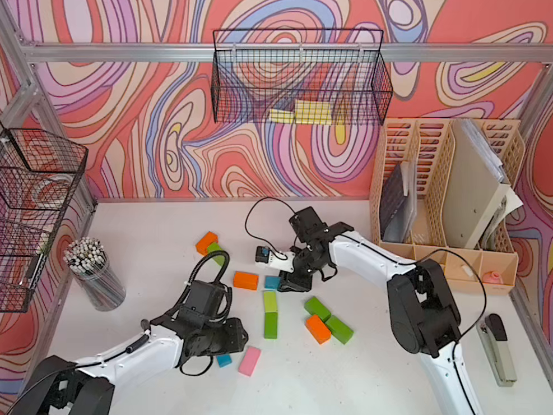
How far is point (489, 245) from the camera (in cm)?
106.9
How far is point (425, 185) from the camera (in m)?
1.185
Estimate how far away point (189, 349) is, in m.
0.658
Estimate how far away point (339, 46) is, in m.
0.910
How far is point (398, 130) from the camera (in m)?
1.102
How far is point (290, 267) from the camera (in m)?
0.943
